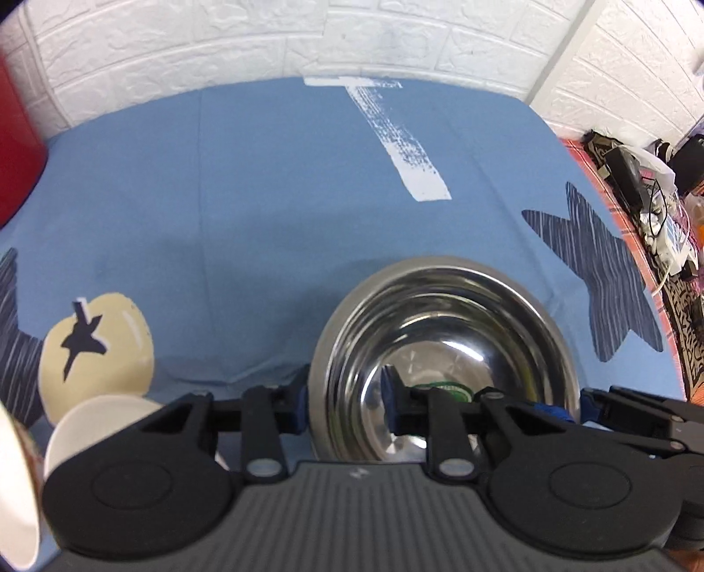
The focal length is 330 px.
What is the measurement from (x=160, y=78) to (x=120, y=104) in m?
0.06

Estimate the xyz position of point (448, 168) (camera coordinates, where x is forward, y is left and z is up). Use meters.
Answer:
(0.284, -0.079, 0.115)

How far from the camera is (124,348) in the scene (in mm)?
163

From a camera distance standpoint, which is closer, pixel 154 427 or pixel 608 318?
pixel 154 427

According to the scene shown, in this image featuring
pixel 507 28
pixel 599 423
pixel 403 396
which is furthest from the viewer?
pixel 507 28

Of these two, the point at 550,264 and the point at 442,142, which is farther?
the point at 442,142

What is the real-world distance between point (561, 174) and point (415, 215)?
23.9 centimetres

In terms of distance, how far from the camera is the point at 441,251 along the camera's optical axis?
0.787 feet

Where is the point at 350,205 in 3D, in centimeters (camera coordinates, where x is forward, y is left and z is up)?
(24.1, 1.0, 6.5)

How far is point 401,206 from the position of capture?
0.25m

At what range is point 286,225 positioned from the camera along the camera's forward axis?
222 mm

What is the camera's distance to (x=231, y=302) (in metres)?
0.19

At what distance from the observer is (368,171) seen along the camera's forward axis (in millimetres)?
260

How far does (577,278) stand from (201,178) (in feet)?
1.12

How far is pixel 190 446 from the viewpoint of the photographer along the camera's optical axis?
0.06 metres

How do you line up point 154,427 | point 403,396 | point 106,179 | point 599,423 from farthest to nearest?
1. point 106,179
2. point 599,423
3. point 403,396
4. point 154,427

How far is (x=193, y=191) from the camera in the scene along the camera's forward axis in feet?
0.72

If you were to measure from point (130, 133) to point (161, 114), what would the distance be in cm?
3.8

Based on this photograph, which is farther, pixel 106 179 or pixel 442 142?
pixel 442 142

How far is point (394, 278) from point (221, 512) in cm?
11.8

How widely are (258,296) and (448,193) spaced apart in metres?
0.18

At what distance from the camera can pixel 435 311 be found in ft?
0.55

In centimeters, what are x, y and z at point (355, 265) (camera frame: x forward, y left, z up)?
(22.0, 0.5, 1.8)
